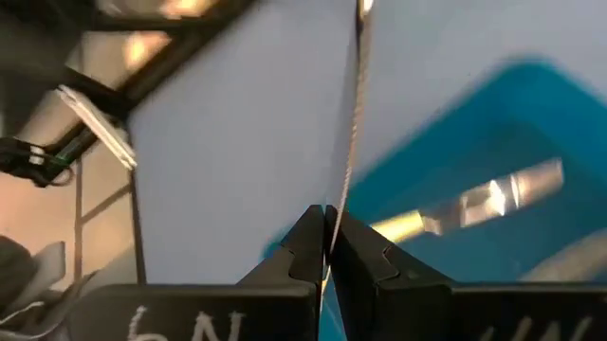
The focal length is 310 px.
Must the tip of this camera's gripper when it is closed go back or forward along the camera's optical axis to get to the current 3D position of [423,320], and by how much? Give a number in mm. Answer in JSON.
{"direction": "back", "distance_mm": 65}

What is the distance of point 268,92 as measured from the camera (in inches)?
16.01

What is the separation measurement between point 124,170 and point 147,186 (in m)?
0.072

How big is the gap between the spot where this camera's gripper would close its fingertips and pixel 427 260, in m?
0.184

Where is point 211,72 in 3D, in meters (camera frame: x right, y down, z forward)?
(-0.140, -0.148, 0.478)

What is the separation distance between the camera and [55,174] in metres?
0.613

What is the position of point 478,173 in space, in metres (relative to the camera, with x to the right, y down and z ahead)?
(0.147, 0.005, 0.256)

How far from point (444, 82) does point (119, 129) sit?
523 millimetres

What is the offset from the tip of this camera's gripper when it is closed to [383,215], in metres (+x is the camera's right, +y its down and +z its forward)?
(0.065, 0.026, 0.176)

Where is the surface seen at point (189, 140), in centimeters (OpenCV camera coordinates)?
(-16.8, -4.0, 45.8)

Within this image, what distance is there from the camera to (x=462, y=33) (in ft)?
0.988

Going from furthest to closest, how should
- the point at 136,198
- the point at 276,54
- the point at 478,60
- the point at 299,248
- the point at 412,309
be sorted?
1. the point at 136,198
2. the point at 276,54
3. the point at 478,60
4. the point at 299,248
5. the point at 412,309

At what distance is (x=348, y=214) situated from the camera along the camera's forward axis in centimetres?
9.7

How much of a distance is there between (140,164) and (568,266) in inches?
21.22

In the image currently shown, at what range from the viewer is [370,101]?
12.95 inches

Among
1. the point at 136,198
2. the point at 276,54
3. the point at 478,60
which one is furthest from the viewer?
the point at 136,198

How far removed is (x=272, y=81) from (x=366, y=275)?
372mm

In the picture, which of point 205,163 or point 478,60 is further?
point 205,163

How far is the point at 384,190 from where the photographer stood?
0.932 feet

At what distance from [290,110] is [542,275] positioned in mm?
286

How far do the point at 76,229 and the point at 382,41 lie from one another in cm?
57.9

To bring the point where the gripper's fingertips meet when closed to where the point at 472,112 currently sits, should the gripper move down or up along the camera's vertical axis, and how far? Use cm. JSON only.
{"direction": "up", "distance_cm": 6.4}

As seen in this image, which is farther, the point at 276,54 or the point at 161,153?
the point at 161,153

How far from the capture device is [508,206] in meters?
0.239

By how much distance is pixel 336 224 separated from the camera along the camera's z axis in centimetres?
9.0

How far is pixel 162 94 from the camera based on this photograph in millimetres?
529

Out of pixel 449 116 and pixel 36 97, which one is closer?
pixel 449 116
